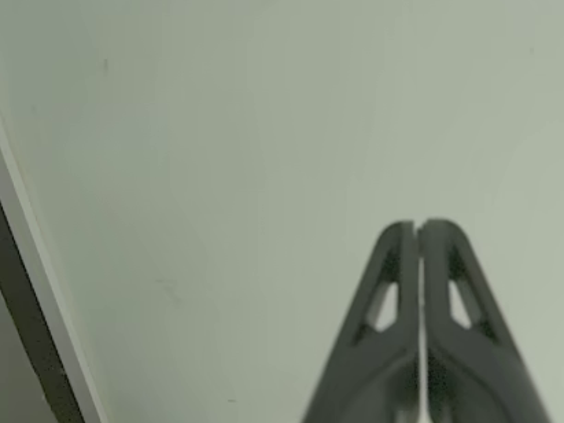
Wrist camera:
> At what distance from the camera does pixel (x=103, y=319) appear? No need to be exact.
34 inches
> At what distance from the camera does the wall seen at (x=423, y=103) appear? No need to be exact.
25 inches
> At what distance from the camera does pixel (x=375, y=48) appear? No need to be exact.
24 inches
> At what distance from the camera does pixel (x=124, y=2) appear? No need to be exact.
25 inches
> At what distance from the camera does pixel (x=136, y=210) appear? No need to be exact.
30 inches
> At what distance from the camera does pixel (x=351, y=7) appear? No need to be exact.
24 inches
